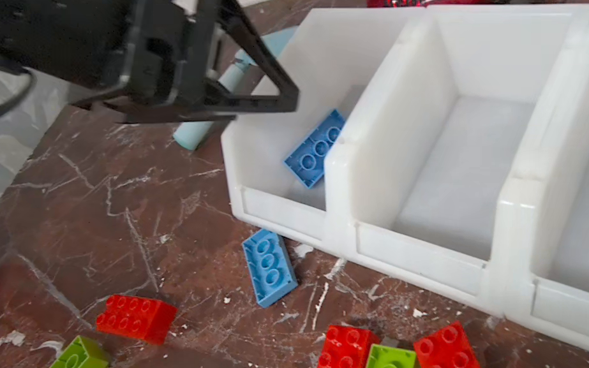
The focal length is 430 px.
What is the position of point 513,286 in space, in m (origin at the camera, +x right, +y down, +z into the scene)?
(0.115, 0.050, 0.206)

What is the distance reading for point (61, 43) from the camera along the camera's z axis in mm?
242

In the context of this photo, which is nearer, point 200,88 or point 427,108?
point 200,88

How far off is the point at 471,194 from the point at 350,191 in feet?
0.31

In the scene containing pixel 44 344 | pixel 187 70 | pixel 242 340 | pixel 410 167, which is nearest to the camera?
pixel 187 70

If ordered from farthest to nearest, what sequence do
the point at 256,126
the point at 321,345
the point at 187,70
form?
the point at 256,126 > the point at 321,345 > the point at 187,70

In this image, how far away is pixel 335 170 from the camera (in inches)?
11.26

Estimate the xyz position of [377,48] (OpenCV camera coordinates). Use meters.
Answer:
(0.076, -0.112, 0.387)

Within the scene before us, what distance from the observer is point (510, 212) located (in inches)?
7.82

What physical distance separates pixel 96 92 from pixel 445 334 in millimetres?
225

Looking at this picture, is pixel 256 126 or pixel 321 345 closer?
pixel 321 345

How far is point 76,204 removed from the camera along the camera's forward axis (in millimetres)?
607

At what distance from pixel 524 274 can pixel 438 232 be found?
10.0 cm

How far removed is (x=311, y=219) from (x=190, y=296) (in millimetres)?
150

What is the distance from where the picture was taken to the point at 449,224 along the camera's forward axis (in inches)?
11.67

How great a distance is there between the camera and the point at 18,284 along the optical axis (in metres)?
0.57

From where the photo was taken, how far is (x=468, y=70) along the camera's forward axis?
33.3cm

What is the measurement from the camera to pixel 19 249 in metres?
0.62

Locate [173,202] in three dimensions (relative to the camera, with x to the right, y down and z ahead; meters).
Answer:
(-0.119, 0.021, 0.502)

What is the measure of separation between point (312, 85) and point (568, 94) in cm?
23.7

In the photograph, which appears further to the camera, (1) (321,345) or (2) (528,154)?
(1) (321,345)

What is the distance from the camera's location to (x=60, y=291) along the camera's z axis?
0.52 m

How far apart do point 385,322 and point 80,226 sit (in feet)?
1.36
